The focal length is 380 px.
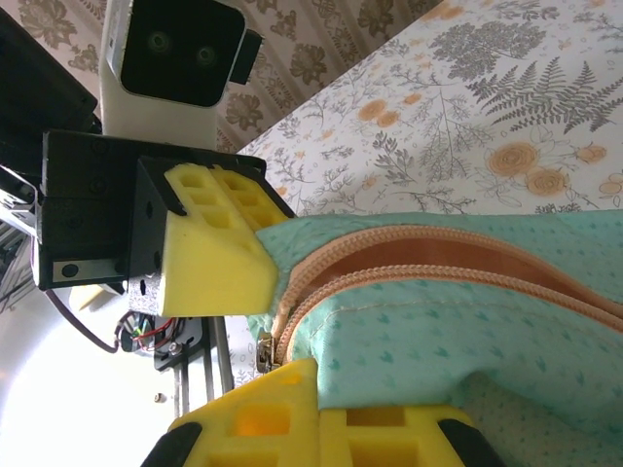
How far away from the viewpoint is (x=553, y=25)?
411mm

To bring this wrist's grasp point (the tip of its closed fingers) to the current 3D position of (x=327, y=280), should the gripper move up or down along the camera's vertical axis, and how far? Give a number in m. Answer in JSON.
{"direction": "up", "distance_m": 0.024}

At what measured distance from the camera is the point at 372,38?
2.180 ft

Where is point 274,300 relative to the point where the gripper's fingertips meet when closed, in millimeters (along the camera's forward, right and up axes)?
(19, -13, 16)

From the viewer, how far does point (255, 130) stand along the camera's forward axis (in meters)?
0.706

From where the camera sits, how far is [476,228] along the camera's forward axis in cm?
10.4

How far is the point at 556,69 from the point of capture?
37.1 centimetres

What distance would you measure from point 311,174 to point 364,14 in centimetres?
34.6

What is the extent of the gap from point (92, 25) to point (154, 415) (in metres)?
0.535

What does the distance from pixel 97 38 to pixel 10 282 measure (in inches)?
23.77

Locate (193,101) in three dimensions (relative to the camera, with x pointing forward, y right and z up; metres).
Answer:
(0.156, -0.050, 0.054)

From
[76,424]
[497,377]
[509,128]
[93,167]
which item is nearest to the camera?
[497,377]

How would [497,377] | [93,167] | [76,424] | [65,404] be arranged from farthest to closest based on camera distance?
[65,404] > [76,424] > [93,167] > [497,377]

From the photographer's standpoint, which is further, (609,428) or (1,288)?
(1,288)

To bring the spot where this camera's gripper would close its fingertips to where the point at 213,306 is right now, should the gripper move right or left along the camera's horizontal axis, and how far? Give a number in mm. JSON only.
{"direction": "left", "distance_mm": 32}

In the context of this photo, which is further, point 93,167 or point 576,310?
point 93,167

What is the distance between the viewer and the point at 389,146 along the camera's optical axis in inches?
17.11

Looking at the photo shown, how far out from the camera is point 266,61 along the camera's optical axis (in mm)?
641

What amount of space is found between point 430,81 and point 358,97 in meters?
0.106

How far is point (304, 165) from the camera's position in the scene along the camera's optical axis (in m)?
0.503

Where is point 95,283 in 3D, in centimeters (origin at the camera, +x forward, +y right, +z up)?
(16.1, -9.3, -2.2)

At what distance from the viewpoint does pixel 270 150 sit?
577mm

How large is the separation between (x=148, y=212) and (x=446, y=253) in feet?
0.317

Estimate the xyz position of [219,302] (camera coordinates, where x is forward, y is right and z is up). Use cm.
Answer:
(11.5, -2.9, -2.1)

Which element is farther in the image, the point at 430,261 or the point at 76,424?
the point at 76,424

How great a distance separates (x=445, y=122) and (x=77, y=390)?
54.3cm

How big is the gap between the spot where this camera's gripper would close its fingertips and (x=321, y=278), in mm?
25
